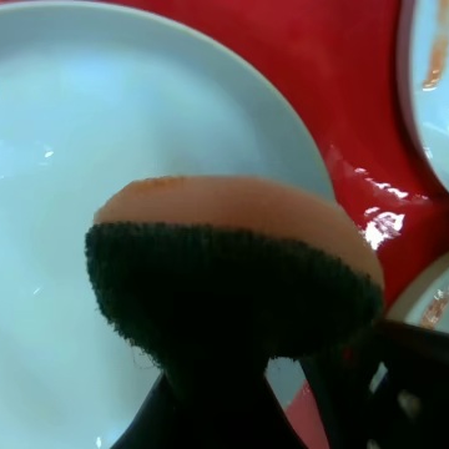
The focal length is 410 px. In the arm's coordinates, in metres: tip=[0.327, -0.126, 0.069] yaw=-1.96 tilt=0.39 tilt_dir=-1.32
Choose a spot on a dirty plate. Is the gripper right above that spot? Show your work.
Dirty plate: pixel (31, 104)
Going straight down, the gripper lands at: (152, 266)
Offset right in the picture ≈ -0.040 m
Offset up in the picture ≈ 0.064 m
Picture right, in the arm's axes = (cos(yaw), sin(yaw)) = (cos(-1.96), sin(-1.96)) = (-0.379, -0.925)
Picture up, in the arm's axes = (-sin(yaw), cos(yaw)) = (0.925, -0.379)
Move = offset right × picture right + offset up × picture up = -0.040 × (-0.379, -0.925) + 0.064 × (0.925, -0.379) = (0.074, 0.013) m
New position = tip + move = (0.327, -0.126) + (0.074, 0.013) = (0.401, -0.113) m
Length of the move = √(0.074² + 0.013²) = 0.075 m
Lined up (within 0.02 m)? 0.075 ≥ 0.02, so no
